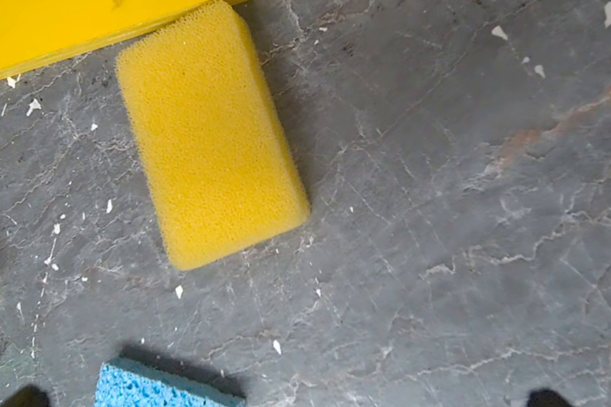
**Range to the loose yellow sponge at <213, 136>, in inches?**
9.2 inches

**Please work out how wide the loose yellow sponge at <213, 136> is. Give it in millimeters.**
73 millimeters

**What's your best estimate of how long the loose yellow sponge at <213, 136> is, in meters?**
0.112 meters

